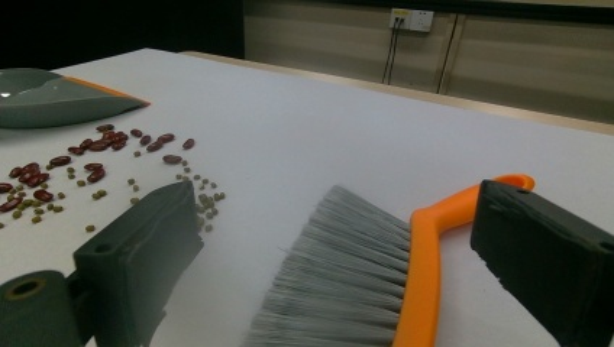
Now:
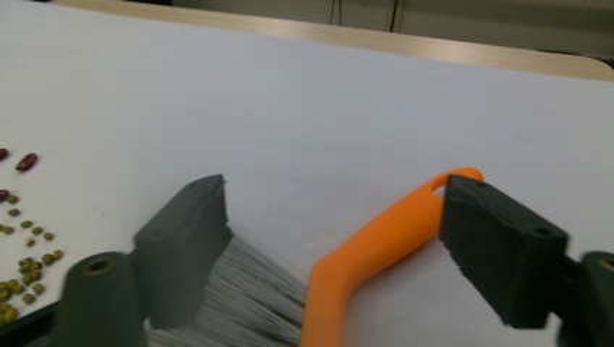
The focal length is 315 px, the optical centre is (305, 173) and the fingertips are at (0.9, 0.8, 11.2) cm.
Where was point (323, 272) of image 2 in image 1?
[420, 216]
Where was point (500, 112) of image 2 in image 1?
[548, 149]
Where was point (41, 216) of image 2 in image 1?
[204, 173]
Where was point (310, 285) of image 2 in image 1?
[410, 221]
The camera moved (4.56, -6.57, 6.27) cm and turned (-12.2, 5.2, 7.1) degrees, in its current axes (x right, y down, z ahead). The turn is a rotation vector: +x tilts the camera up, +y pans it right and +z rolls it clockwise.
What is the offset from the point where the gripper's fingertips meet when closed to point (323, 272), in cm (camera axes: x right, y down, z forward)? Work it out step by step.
Match in image 1: (420, 216)
Lens distortion: small
Corrected for the turn = (420, 216) rotated by (12.2, -5.2, -7.1) degrees = (389, 136)
Disparity in y = 136 - 272 = -136 px
Pixels from centre = 136 - 173 = -37 px
Depth = (focal length × move down - pixels from centre × move ahead) / disparity = (315 × (-6.57) - (-37) × 6.27) / (-136) = (-2069.55 - (-231.99)) / (-136) = -1837.56 / (-136) = 13.5 cm
Right of the camera = (x - centre x) × depth / focal length = (323 - 305) × 13.5 / 315 = 0.8 cm
Down from the camera = (y - centre y) × depth / focal length = (272 - 173) × 13.5 / 315 = 4.2 cm
From the fingertips = (right, down, depth) - fingertips = (0.8, 4.2, 13.5) - (0.9, 0.8, 11.2) = (-0.1, 3.4, 2.3) cm
If I closed now, would that point be between the fingertips? no
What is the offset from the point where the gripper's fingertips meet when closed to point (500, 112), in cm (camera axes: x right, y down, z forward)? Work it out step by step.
Match in image 1: (548, 149)
Lens distortion: small
Corrected for the turn = (548, 149) rotated by (12.2, -5.2, -7.1) degrees = (507, 55)
Disparity in y = 55 - 112 = -57 px
Pixels from centre = 55 - 173 = -118 px
Depth = (focal length × move down - pixels from centre × move ahead) / disparity = (315 × (-6.57) - (-118) × 6.27) / (-57) = (-2069.55 - (-739.86)) / (-57) = -1329.69 / (-57) = 23.3 cm
Right of the camera = (x - centre x) × depth / focal length = (500 - 305) × 23.3 / 315 = 14.4 cm
Down from the camera = (y - centre y) × depth / focal length = (112 - 173) × 23.3 / 315 = -4.5 cm
From the fingertips = (right, down, depth) - fingertips = (14.4, -4.5, 23.3) - (0.9, 0.8, 11.2) = (13.5, -5.3, 12.1) cm
If I closed now, would that point be between the fingertips? no
